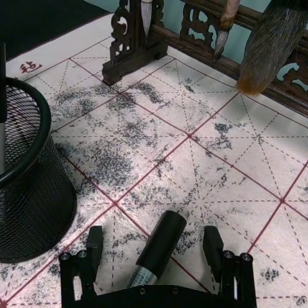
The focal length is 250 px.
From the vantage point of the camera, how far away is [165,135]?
25.3cm

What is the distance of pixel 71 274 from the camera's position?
124mm

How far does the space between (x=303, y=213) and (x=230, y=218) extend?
62 millimetres

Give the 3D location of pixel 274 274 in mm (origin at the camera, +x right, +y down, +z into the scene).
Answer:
(85, 85, 181)

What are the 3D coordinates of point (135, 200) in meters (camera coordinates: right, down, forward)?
(-0.016, 0.038, 0.208)

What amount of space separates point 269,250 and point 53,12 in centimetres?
44.3

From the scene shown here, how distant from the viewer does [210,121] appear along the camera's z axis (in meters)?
0.27

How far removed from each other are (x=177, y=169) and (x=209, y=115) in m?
0.08

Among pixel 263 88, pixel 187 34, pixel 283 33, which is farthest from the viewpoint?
pixel 187 34

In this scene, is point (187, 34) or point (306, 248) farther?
point (187, 34)

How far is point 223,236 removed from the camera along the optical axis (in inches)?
7.68

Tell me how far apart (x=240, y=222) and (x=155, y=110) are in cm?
14.1

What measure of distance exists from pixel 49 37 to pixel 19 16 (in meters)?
0.09

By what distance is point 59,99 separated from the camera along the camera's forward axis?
0.28m

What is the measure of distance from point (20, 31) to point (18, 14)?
0.186ft

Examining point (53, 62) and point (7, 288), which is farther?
point (53, 62)

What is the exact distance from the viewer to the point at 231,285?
0.404 ft

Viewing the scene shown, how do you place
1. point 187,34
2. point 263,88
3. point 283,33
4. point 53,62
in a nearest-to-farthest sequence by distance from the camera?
point 283,33 → point 263,88 → point 187,34 → point 53,62

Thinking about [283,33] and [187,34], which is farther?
[187,34]

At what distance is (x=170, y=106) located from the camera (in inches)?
10.98

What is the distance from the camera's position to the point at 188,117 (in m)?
0.27

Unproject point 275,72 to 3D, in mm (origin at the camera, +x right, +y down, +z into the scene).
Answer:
(87, -58, 184)

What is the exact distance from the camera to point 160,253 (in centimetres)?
17.1
